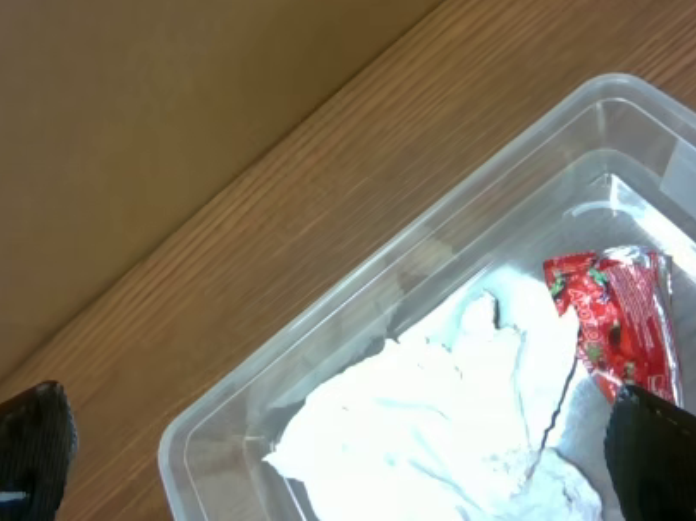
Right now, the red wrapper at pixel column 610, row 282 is 26.3 centimeters from the gripper tips.
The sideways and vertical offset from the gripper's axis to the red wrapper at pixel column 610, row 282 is 15.1 centimeters to the right and 9.5 centimeters down.
